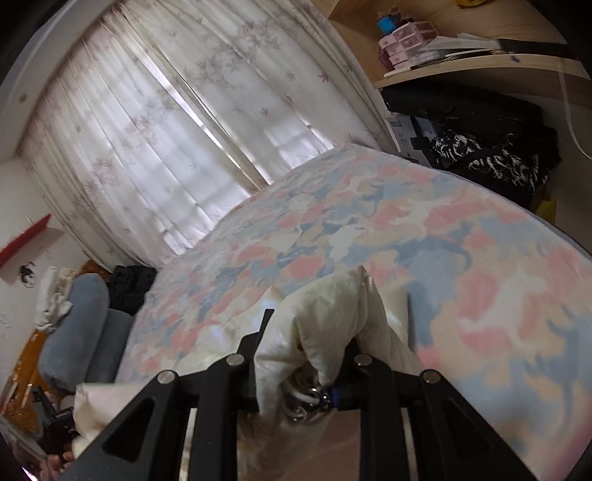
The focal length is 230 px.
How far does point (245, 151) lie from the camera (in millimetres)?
1293

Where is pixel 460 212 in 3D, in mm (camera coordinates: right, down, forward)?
(320, -61, 361)

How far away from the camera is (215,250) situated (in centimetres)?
102.2

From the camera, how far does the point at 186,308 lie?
756 mm

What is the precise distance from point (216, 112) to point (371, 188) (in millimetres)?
1037

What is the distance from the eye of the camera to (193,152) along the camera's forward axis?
1232mm

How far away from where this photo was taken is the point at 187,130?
115.2cm

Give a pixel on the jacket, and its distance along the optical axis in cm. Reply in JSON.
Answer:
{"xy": [326, 309], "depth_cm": 8.2}

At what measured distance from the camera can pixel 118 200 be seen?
1218mm

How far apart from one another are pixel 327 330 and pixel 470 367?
24.4 centimetres

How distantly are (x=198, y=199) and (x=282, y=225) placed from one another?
890mm

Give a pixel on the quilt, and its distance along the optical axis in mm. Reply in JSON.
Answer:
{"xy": [446, 241], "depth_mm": 342}

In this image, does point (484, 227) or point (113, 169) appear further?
point (113, 169)

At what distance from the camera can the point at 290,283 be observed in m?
0.533

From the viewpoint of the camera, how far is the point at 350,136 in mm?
1139

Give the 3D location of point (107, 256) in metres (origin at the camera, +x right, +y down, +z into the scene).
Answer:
(-1.514, 0.097, 1.376)

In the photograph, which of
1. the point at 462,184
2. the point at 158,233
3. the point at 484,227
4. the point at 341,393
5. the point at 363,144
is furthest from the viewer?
the point at 158,233

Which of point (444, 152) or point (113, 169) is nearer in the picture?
point (444, 152)

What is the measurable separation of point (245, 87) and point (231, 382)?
1.406m
